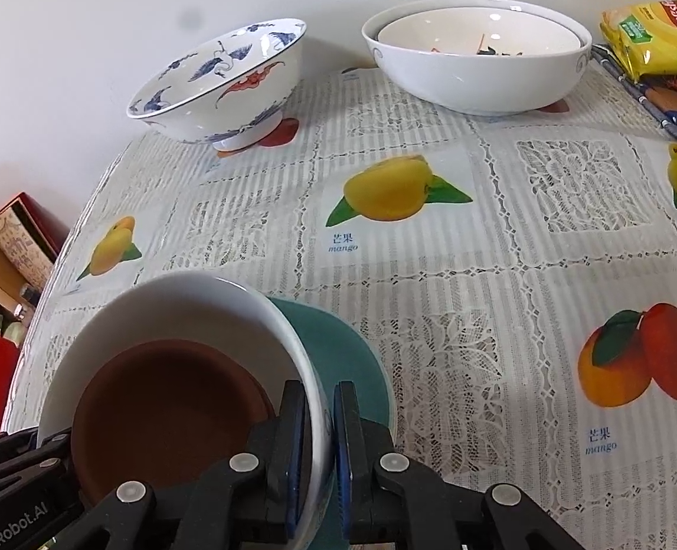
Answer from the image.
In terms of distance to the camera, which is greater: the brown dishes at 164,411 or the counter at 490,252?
counter
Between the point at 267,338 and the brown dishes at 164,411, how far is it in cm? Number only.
4.8
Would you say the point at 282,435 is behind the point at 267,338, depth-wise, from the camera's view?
No.
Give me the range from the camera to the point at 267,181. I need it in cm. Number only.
27.0
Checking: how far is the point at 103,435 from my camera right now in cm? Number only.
10.0
